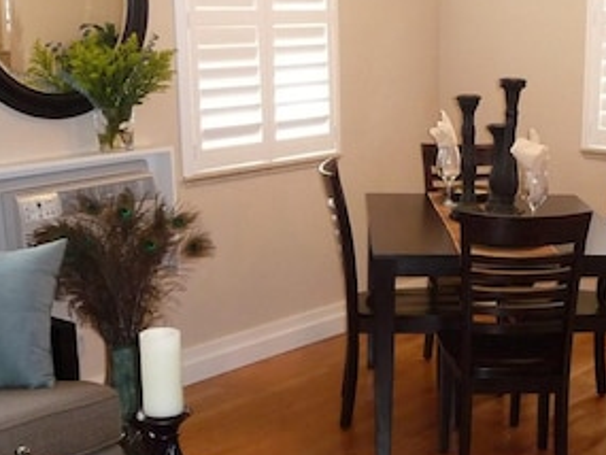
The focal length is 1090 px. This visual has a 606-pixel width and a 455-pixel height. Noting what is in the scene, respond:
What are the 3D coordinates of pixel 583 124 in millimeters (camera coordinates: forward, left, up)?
(5287, -1383, 511)

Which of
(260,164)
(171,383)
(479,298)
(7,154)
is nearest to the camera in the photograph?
(171,383)

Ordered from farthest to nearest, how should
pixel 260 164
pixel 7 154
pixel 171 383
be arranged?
pixel 260 164, pixel 7 154, pixel 171 383

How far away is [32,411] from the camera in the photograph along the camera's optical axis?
3182mm

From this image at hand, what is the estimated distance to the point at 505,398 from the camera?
443cm

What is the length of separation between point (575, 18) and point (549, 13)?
0.14 metres

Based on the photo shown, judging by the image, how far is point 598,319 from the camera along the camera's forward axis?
3.72 meters

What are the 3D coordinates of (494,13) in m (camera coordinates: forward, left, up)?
(5.55, -0.98, 1.09)

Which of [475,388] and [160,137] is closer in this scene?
[475,388]

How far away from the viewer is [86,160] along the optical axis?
13.6ft

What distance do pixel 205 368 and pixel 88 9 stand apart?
5.20ft

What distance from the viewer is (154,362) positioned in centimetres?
190

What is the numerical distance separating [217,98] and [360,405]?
144 centimetres

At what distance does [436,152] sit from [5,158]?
6.00ft

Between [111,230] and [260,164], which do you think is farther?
[260,164]

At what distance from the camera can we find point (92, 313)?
3637 millimetres

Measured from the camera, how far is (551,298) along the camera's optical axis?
3.41 m

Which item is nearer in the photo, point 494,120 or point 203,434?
point 203,434

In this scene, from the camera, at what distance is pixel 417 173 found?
5.86 meters

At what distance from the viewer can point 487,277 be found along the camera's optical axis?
11.0 ft

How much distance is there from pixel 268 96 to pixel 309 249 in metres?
0.79

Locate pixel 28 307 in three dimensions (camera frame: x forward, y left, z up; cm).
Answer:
(334, 81, -24)

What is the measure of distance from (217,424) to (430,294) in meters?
0.99
